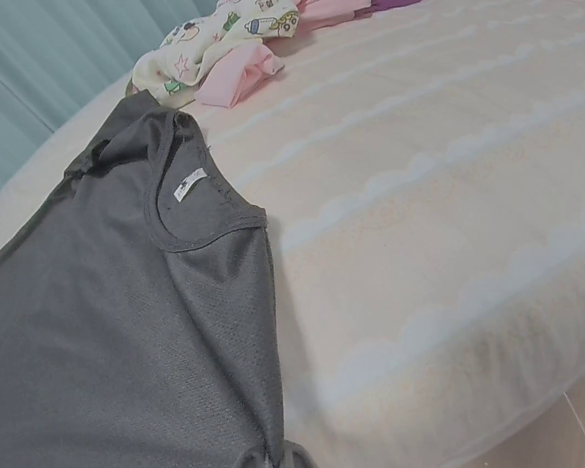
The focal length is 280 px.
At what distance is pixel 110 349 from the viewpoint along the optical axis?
0.14 m

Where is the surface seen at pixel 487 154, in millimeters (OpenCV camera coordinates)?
(112, -50, 149)

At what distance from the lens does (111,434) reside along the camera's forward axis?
4.17 inches

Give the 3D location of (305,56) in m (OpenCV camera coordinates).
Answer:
(0.019, -0.222, 0.336)

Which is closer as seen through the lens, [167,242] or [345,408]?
[345,408]

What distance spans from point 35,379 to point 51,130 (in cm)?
174.5

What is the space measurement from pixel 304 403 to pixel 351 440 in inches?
0.95

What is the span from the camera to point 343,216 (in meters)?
0.15

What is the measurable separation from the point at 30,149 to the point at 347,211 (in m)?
1.94

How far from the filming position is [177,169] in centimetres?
22.7

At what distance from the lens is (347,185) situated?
0.543ft

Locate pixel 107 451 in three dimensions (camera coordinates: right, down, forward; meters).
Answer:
(-0.097, 0.109, 0.100)

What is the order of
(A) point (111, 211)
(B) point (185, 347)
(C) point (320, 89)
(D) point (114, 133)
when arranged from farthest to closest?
(D) point (114, 133) → (C) point (320, 89) → (A) point (111, 211) → (B) point (185, 347)

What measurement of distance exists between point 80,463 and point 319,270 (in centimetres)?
17.3

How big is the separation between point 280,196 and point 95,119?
0.73m

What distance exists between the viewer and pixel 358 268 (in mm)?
130

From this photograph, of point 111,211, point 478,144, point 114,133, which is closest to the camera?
point 478,144

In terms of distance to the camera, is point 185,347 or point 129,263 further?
point 129,263

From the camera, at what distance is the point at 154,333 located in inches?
5.41

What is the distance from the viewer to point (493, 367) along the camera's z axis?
0.09 meters

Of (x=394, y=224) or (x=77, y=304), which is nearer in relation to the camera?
(x=394, y=224)

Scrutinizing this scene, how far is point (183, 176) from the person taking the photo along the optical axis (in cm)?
21.8

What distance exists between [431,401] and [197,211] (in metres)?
0.17
